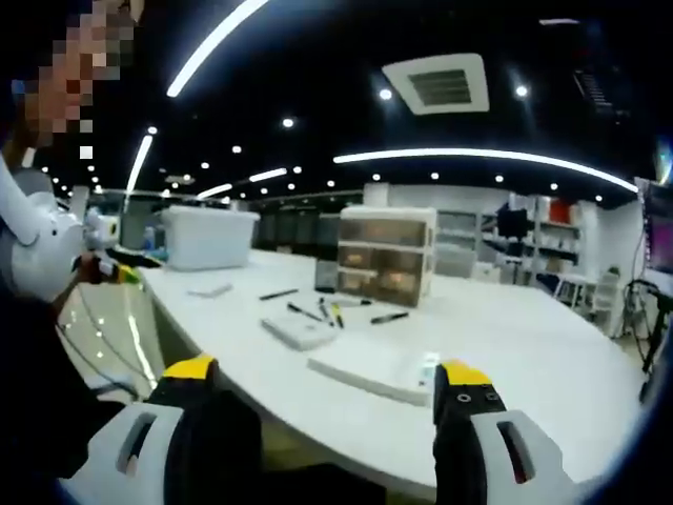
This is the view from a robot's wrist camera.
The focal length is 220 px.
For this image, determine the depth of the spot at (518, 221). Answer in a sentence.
It's roughly 6.7 feet from the lens.
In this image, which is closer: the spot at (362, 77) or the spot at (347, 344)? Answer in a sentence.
The closer one is the spot at (347, 344).
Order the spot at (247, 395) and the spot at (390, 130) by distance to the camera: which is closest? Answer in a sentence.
The spot at (247, 395) is nearer.
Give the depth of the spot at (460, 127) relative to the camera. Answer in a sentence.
It's 8.3 feet away.
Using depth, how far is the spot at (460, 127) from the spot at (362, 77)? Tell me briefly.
Best guess: 5.6 feet.
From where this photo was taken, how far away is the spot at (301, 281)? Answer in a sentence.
It's about 2.5 feet away.
